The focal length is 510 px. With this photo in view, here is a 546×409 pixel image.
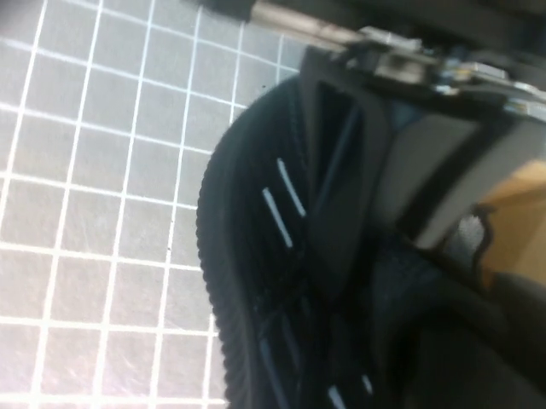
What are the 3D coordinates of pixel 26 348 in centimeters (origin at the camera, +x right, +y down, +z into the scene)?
(-15.9, 9.2, 34.3)

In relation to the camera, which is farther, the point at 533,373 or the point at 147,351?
the point at 147,351

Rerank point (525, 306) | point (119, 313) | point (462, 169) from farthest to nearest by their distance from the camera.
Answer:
point (119, 313)
point (462, 169)
point (525, 306)

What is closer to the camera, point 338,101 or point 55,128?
point 338,101

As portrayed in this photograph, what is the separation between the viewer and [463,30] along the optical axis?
0.347 feet

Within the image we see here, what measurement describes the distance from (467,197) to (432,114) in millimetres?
32

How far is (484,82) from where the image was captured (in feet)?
0.397

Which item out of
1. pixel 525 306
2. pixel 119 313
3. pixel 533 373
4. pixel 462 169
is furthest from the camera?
pixel 119 313

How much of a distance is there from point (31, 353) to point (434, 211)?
12.00 inches

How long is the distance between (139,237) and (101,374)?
0.327 ft

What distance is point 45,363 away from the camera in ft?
1.135

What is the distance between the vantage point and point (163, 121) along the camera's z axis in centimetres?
41.3

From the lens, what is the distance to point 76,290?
362 mm

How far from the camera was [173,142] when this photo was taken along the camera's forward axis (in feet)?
1.354

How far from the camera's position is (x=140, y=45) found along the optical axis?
16.44 inches

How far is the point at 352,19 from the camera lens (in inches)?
4.22

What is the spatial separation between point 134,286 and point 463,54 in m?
0.313

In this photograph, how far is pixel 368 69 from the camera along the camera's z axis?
118 mm

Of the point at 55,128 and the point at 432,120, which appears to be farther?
the point at 55,128

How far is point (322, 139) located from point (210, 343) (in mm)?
290

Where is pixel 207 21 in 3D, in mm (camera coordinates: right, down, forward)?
(-50, -164, 447)

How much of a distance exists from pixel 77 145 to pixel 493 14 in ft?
1.101

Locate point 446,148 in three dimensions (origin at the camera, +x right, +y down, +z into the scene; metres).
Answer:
(0.041, -0.014, 0.118)
